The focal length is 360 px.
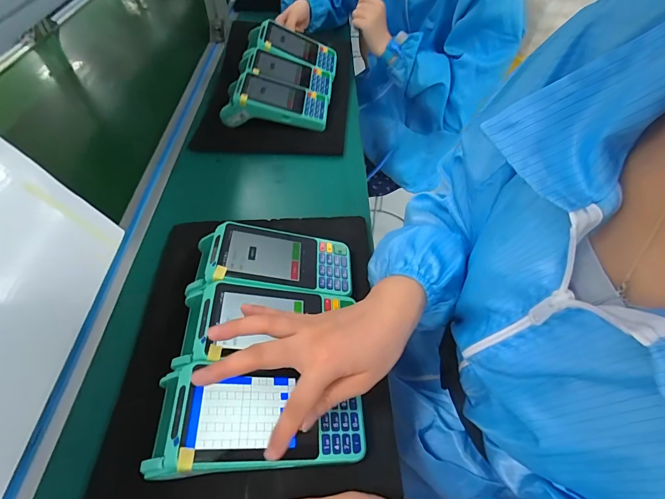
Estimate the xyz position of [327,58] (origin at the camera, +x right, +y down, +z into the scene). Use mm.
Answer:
(-9, -358, 674)

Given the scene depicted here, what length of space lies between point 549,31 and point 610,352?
1.408 m

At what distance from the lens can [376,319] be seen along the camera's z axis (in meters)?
0.284

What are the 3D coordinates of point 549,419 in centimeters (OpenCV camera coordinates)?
(13.2, 10.4, 21.9)

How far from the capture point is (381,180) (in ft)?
3.134

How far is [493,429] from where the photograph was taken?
0.280 metres

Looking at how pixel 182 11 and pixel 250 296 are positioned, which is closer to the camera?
pixel 250 296

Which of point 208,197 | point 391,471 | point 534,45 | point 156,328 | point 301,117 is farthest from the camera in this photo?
point 534,45

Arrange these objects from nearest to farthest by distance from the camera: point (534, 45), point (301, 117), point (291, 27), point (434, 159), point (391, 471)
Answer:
1. point (391, 471)
2. point (301, 117)
3. point (291, 27)
4. point (434, 159)
5. point (534, 45)

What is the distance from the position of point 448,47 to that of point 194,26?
3.686 feet

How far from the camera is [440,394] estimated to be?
40.6 centimetres

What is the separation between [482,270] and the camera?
0.283m

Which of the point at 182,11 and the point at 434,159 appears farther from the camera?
the point at 182,11

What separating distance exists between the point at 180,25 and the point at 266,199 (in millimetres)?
1197

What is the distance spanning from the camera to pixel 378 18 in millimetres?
683

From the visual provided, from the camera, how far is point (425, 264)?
32.8cm

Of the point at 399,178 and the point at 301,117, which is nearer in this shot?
the point at 301,117

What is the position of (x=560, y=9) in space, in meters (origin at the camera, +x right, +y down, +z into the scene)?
(0.750, -0.790, 1.181)

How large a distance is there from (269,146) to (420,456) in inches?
20.85

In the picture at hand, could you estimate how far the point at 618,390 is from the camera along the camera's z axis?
18.8 centimetres

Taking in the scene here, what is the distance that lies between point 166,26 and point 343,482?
154.8 cm

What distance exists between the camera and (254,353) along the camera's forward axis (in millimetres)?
268

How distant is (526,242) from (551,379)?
0.289 ft
